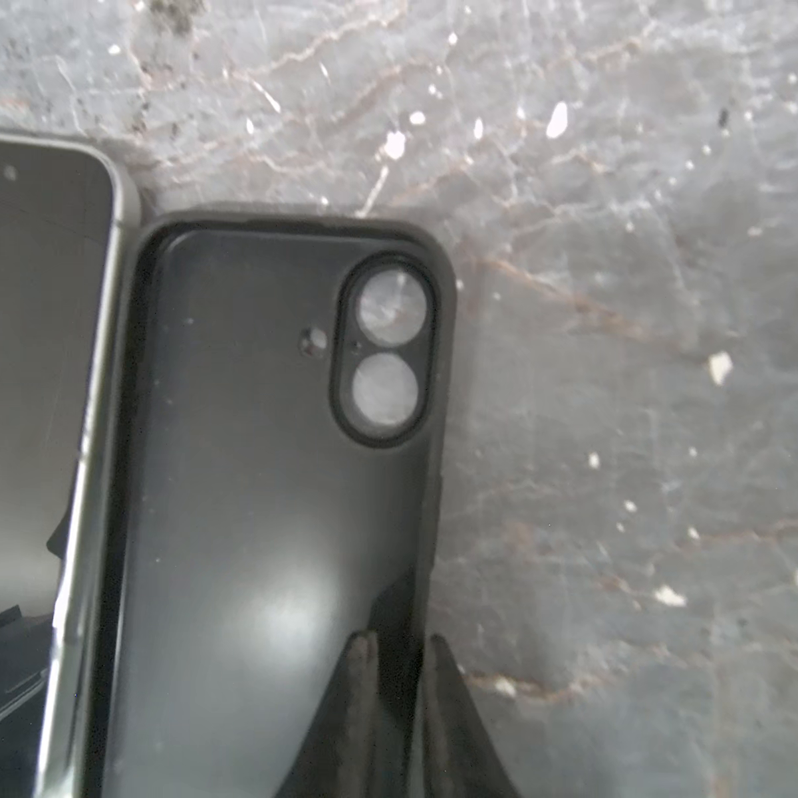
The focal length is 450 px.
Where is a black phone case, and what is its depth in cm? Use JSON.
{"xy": [275, 525], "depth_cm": 10.3}
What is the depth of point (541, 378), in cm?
9.9
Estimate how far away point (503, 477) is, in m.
0.099
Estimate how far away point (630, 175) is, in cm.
9.8
